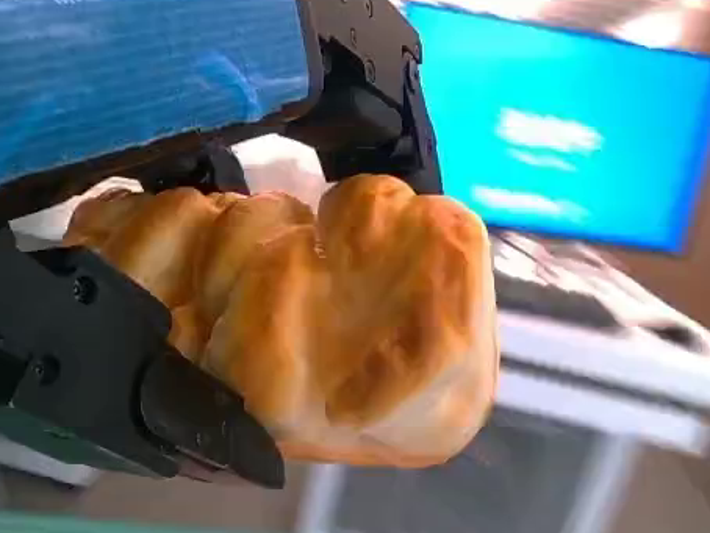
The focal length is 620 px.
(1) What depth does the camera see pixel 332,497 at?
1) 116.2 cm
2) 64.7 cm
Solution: 1) 116.2 cm
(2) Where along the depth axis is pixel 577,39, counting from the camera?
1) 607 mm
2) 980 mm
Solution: 2) 980 mm
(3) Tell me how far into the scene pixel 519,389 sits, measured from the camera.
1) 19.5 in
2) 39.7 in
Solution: 2) 39.7 in
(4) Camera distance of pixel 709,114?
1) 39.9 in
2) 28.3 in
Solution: 1) 39.9 in
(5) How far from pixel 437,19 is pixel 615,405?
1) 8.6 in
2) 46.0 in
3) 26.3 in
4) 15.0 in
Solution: 3) 26.3 in
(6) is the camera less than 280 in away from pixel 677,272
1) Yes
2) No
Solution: 1) Yes
